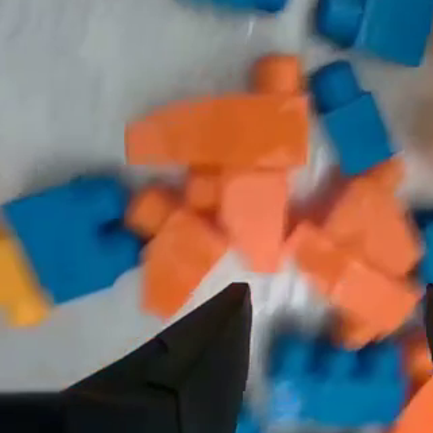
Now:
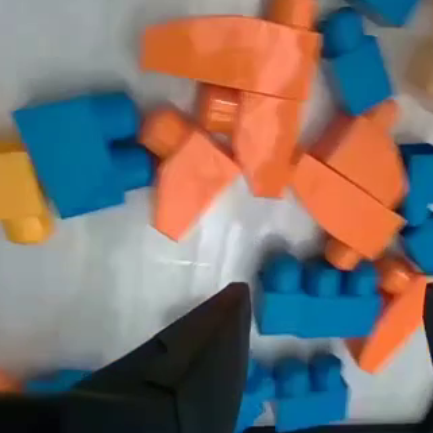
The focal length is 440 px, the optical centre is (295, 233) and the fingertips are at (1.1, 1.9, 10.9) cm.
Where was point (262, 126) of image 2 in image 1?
[249, 199]
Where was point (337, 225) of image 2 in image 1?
[346, 300]
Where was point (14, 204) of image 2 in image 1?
[8, 291]
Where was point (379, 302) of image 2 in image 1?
[404, 385]
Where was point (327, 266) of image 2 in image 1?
[341, 344]
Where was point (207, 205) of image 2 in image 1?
[196, 285]
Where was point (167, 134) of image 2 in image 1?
[152, 215]
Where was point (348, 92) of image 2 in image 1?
[344, 151]
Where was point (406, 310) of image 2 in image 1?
out of view
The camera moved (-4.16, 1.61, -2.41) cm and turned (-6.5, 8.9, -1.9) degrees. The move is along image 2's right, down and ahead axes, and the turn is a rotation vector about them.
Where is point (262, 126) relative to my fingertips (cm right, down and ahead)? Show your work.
Match in image 1: (249, 199)
Lens distortion: small
Corrected for the turn = (249, 199) rotated by (6.5, -8.9, 1.9) degrees = (179, 144)
Parallax in x = 179 - 262 = -83 px
Pixels from centre = 179 - 295 = -116 px
Depth = (focal length × move right - pixels from centre × move ahead) / parallax = (440 × (-4.16) - (-116) × (-2.41)) / (-83) = (-1830.4 - 279.56) / (-83) = -2109.96 / (-83) = 25.4 cm
Right of the camera = (x - centre x) × depth / focal length = (262 - 295) × 25.4 / 440 = -1.9 cm
Down from the camera = (y - centre y) × depth / focal length = (126 - 233) × 25.4 / 440 = -6.2 cm
Offset = (right, down, depth) - fingertips = (-1.9, -6.2, 25.4) - (1.1, 1.9, 10.9) = (-3.0, -8.1, 14.5) cm
Between the fingers? no
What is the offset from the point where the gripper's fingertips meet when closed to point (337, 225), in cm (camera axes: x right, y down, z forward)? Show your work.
Match in image 1: (346, 300)
Lens distortion: small
Corrected for the turn = (346, 300) rotated by (6.5, -8.9, 1.9) degrees = (276, 250)
Parallax in x = 276 - 337 = -61 px
Pixels from centre = 276 - 295 = -19 px
Depth = (focal length × move right - pixels from centre × move ahead) / parallax = (440 × (-4.16) - (-19) × (-2.41)) / (-61) = (-1830.4 - 45.79) / (-61) = -1876.19 / (-61) = 30.8 cm
Right of the camera = (x - centre x) × depth / focal length = (337 - 295) × 30.8 / 440 = 2.9 cm
Down from the camera = (y - centre y) × depth / focal length = (225 - 233) × 30.8 / 440 = -0.6 cm
Offset = (right, down, depth) - fingertips = (2.9, -0.6, 30.8) - (1.1, 1.9, 10.9) = (1.8, -2.5, 19.9) cm
Between the fingers? no
